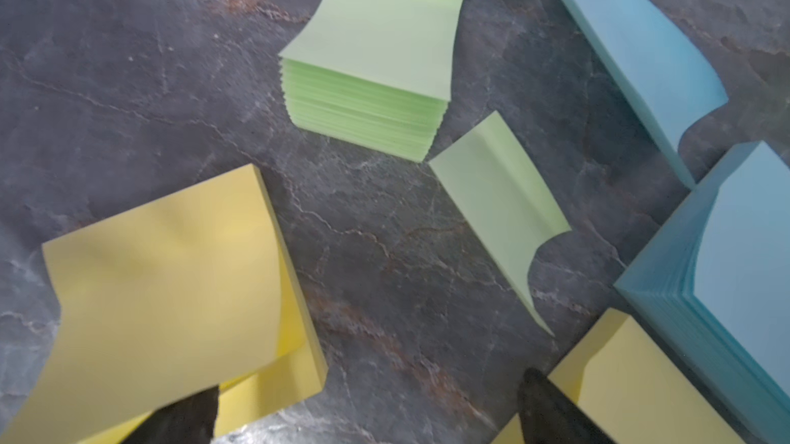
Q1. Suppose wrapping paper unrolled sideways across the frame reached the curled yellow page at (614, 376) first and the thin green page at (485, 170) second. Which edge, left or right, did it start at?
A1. Right

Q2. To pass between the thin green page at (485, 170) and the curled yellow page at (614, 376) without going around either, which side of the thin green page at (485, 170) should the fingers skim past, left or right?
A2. Right

